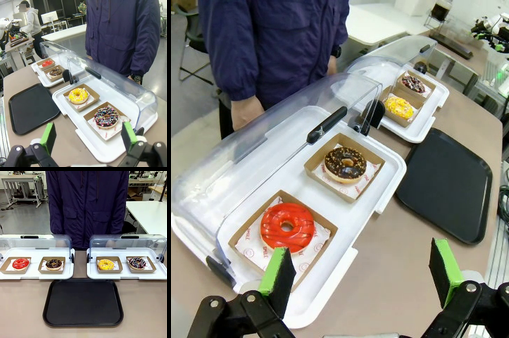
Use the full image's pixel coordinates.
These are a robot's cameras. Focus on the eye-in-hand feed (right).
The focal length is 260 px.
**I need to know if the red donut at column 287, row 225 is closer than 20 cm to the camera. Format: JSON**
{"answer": false}

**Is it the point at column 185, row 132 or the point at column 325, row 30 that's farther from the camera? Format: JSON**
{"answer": "point at column 185, row 132"}

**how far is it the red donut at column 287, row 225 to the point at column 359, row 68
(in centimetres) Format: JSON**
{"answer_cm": 43.4}

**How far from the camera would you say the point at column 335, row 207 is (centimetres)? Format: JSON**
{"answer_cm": 49.9}

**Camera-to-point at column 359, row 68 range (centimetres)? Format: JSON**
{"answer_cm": 63.0}

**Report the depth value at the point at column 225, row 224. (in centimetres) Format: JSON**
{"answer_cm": 41.6}

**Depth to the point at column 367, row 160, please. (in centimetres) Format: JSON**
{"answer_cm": 59.3}

